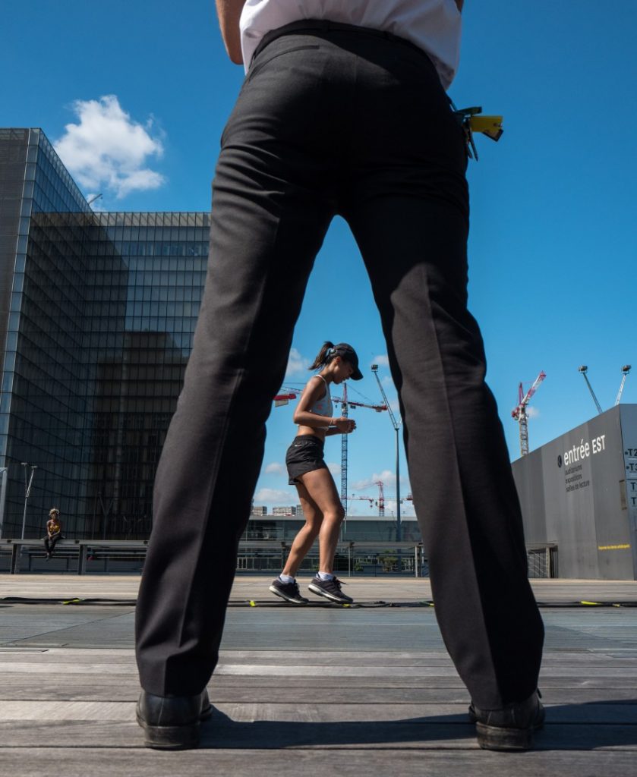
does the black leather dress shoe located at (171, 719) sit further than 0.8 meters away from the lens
Yes.

